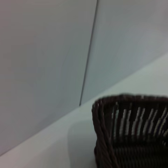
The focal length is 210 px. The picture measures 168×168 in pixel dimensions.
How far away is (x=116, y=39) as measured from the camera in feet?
1.424

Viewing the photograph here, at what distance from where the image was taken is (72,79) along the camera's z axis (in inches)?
15.34

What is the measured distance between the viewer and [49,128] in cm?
42.2

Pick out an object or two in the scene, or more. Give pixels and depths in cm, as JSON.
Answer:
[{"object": "white tabletop", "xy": [54, 140], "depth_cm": 40.3}]

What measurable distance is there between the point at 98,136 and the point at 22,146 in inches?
6.45

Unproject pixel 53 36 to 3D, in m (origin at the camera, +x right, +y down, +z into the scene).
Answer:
(-0.042, -0.065, 0.293)

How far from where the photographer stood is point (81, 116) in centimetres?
46.1

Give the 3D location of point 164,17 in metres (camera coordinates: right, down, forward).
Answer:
(0.210, -0.174, 0.572)

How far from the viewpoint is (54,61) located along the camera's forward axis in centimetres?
32.4

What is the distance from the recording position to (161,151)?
413 millimetres

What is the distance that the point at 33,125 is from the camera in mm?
380

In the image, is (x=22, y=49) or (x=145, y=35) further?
(x=145, y=35)

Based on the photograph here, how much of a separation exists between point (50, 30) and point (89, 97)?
23.7 centimetres

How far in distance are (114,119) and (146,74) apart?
0.951 ft

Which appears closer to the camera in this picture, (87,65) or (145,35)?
(87,65)

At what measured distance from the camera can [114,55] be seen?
468 millimetres

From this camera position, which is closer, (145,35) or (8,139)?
(8,139)

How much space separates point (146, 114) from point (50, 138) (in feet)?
0.615
